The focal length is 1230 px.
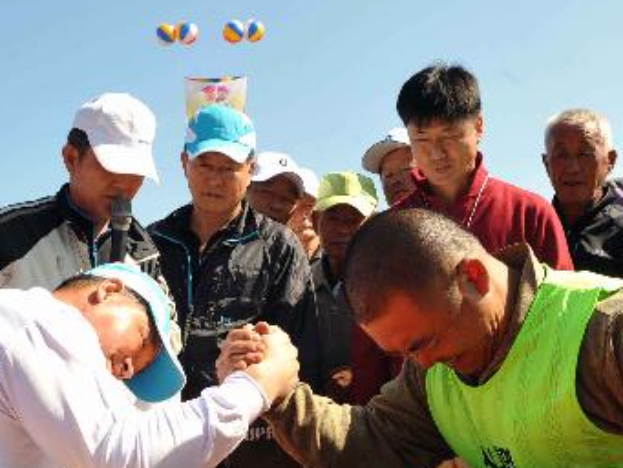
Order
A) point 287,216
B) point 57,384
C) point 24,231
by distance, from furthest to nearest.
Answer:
point 287,216
point 24,231
point 57,384

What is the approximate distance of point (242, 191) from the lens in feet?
14.4

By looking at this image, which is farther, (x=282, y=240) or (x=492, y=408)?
(x=282, y=240)

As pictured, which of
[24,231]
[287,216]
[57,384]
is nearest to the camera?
[57,384]

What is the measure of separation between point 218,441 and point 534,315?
68 centimetres

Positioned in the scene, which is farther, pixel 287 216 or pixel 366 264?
pixel 287 216

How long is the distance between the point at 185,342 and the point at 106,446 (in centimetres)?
186

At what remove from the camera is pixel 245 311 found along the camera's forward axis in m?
4.23

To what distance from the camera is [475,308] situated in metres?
2.34

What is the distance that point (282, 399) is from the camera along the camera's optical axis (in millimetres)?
2833

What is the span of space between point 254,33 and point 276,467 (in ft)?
32.9

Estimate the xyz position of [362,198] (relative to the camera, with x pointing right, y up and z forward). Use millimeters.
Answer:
(224, 155, 5491)

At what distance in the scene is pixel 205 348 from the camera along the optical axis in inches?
162

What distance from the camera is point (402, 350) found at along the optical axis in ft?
7.82

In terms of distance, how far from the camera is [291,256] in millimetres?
4364

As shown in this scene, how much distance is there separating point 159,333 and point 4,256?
1.46m

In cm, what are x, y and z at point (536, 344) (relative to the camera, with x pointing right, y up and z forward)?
(42, -21, 233)

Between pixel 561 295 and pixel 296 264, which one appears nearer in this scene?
pixel 561 295

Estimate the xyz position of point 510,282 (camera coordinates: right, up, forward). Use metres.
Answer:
(0.39, -0.10, 2.43)

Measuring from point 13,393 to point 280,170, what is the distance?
12.8 ft

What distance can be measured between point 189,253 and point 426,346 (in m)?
2.08

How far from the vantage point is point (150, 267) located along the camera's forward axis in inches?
160

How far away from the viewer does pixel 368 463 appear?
2.88m
